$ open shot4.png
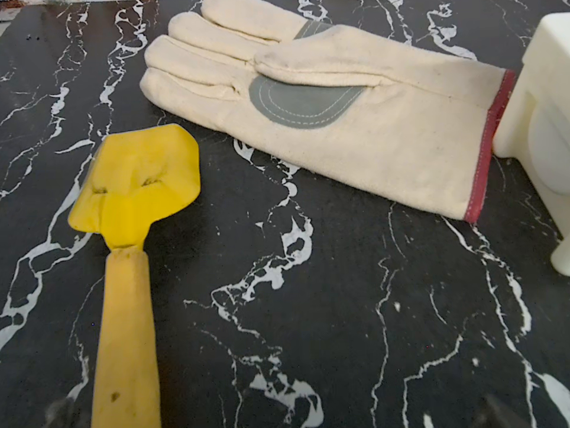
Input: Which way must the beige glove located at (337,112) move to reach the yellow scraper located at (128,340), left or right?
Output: left
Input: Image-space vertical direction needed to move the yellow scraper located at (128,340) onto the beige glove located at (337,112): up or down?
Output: up
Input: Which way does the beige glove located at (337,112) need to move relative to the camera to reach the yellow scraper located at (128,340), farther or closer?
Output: closer
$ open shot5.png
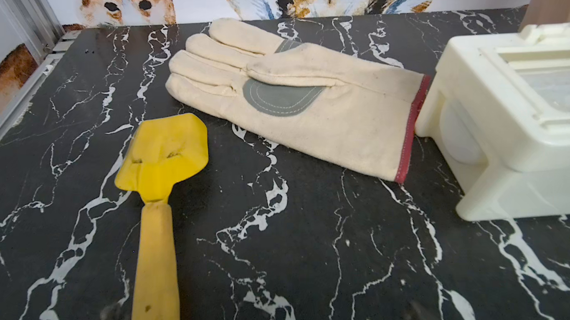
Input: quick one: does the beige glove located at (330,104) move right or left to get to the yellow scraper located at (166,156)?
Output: left
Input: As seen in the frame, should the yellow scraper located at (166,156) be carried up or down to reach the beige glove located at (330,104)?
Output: up
